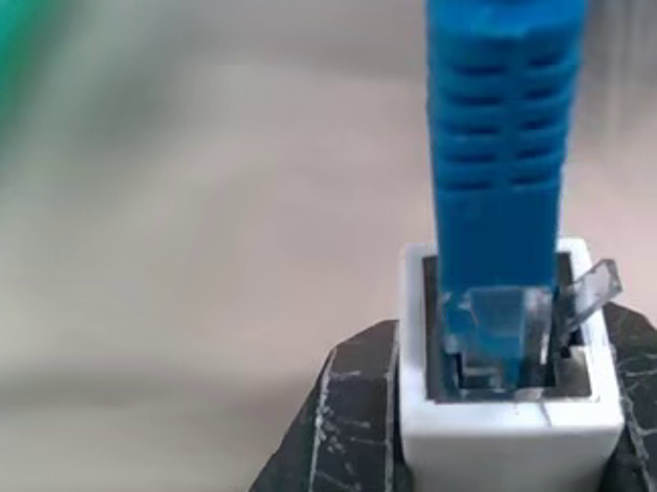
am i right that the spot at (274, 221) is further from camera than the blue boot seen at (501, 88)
Yes.
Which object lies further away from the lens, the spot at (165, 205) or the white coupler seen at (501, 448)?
The spot at (165, 205).
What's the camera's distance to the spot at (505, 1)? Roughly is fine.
Roughly 2 inches.
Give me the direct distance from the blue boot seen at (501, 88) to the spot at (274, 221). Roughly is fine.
Roughly 3 inches.
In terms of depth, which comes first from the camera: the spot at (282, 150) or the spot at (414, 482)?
The spot at (414, 482).
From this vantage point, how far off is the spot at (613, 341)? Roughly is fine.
Roughly 3 inches.
